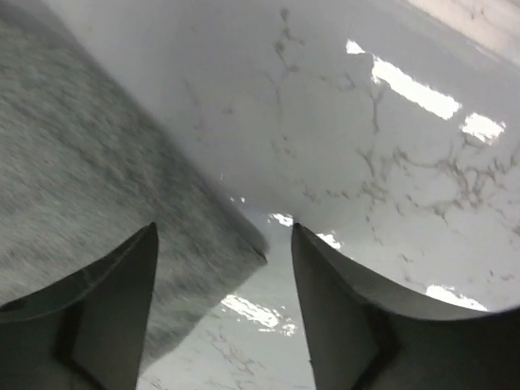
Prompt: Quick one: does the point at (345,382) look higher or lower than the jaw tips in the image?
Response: Lower.

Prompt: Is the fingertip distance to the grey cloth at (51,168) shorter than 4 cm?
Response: No.

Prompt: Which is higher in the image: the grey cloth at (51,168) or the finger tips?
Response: The grey cloth at (51,168).

